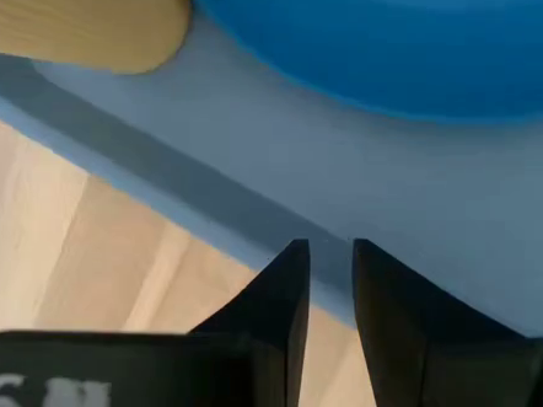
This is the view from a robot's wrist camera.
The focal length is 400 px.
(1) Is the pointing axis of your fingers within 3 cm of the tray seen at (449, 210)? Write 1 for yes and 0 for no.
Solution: 0
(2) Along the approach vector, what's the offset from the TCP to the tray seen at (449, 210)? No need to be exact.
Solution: Looks like 0.04 m.
